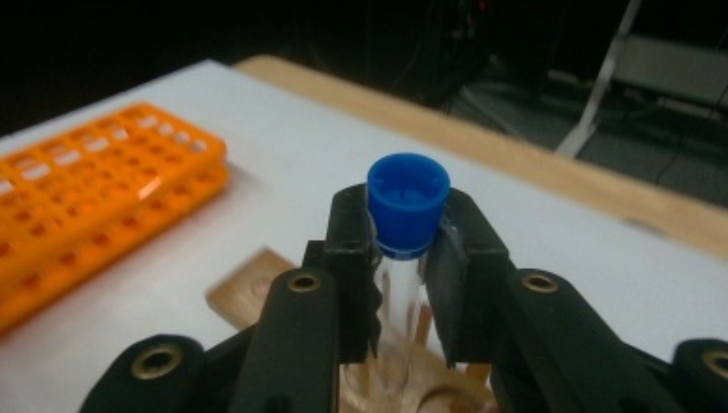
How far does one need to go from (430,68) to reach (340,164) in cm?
127.7

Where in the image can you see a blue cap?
(408, 203)

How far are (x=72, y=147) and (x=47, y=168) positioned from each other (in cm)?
2.7

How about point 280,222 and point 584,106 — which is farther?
point 584,106

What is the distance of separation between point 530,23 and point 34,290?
178.7cm

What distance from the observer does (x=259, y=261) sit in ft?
0.594

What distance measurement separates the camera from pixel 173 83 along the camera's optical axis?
509mm

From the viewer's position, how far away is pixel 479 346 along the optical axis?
83 millimetres

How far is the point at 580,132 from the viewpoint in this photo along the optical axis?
5.130 feet

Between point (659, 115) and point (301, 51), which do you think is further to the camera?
point (659, 115)

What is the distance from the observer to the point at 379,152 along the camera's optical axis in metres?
0.398

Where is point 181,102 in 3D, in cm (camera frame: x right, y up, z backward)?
(-21.5, 12.3, -47.2)

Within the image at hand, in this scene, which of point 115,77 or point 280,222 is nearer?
point 280,222

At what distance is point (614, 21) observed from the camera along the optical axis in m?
1.747

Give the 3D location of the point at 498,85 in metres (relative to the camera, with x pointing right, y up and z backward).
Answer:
(0.647, 0.586, -1.964)

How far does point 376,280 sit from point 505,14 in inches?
81.28

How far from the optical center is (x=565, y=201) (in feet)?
1.140

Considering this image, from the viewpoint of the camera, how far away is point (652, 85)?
1.408 m
